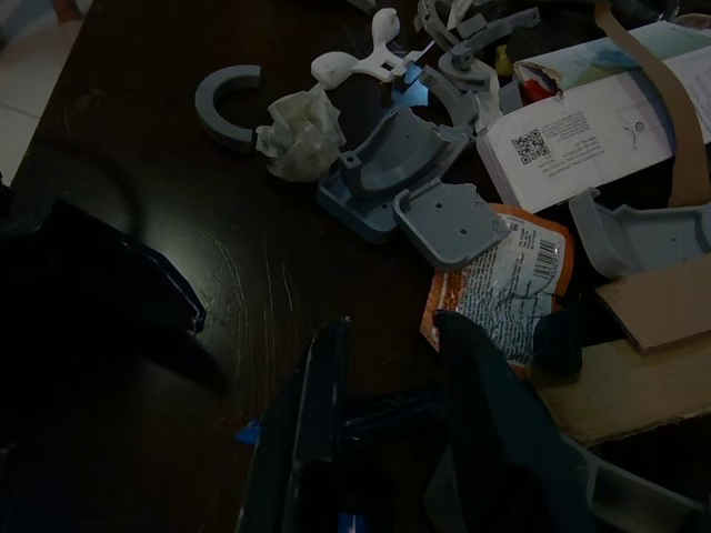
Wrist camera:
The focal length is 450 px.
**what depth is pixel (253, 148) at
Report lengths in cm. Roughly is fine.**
25 cm

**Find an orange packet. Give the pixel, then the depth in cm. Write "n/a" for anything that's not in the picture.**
(507, 278), 21 cm

